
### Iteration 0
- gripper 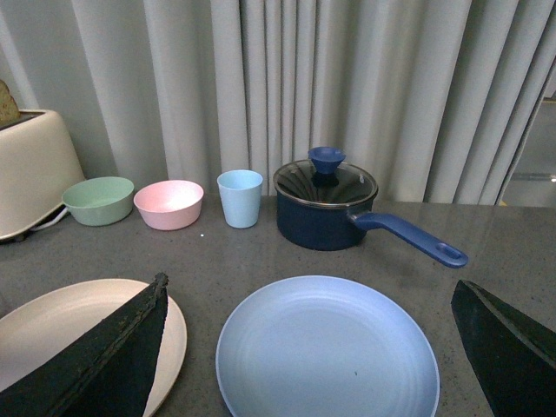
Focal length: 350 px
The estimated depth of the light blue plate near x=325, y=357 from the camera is 376 millimetres.

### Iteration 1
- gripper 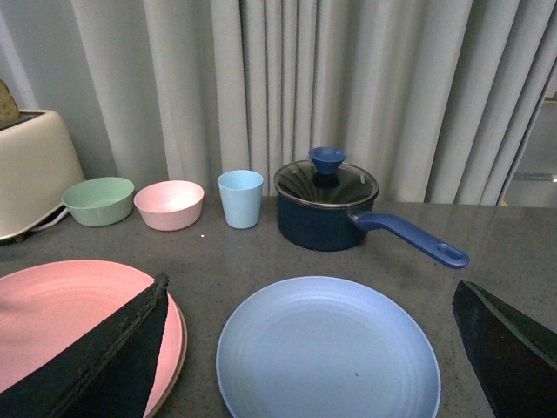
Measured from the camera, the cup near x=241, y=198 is 570 millimetres away.
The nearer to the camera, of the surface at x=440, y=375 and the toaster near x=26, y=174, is the surface at x=440, y=375.
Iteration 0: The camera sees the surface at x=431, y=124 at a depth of 609 millimetres.
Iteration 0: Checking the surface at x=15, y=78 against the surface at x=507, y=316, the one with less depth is the surface at x=507, y=316.
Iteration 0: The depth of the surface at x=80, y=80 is 634 millimetres.
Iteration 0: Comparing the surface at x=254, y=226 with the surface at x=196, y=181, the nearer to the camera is the surface at x=254, y=226.
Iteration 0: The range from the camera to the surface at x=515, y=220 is 653 millimetres.
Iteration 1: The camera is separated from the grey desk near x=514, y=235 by 605 millimetres.
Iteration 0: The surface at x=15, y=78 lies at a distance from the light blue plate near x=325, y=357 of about 697 millimetres.
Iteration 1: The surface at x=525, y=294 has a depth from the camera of 473 millimetres.
